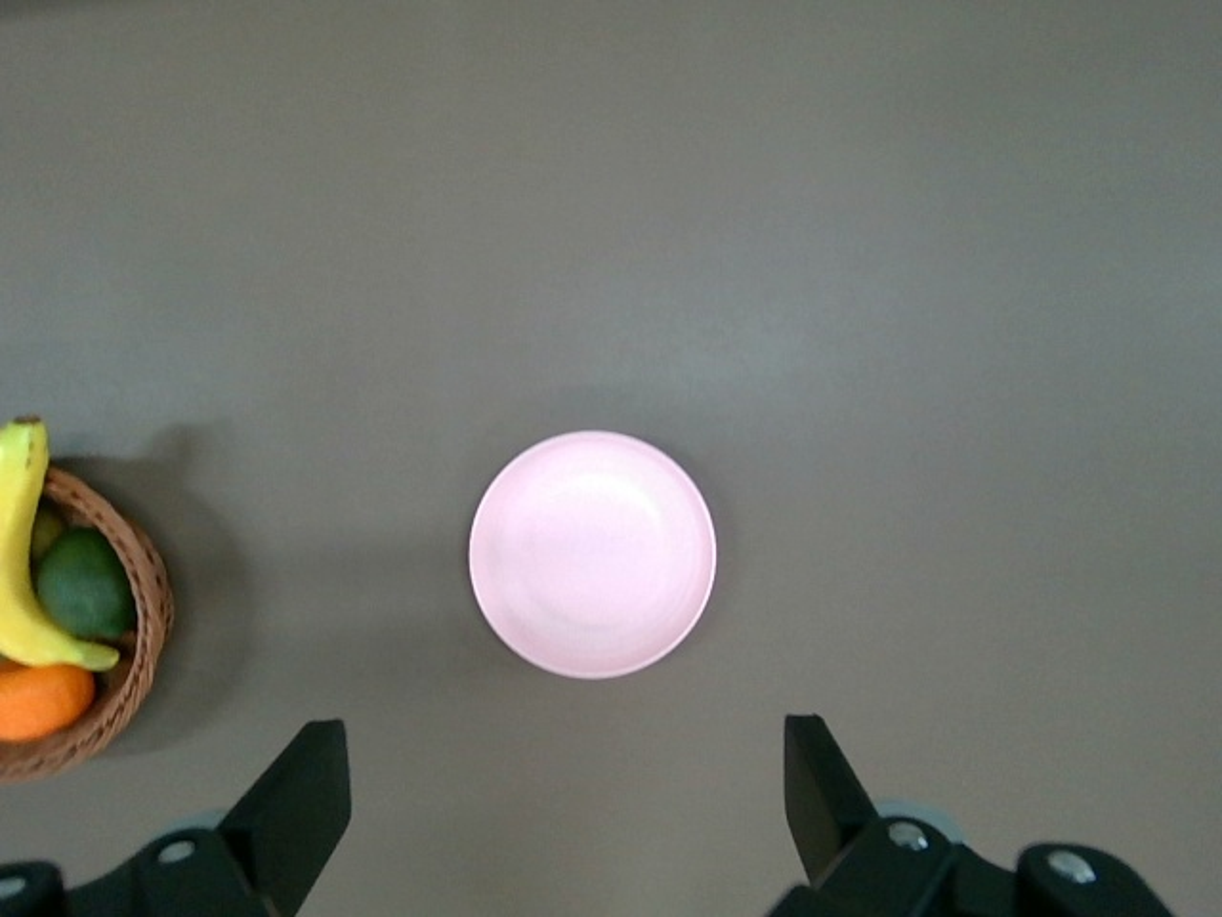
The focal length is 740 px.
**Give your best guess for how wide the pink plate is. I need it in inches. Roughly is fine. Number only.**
8

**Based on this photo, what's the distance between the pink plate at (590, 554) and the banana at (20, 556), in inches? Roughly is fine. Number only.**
16

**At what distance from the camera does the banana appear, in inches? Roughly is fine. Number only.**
21

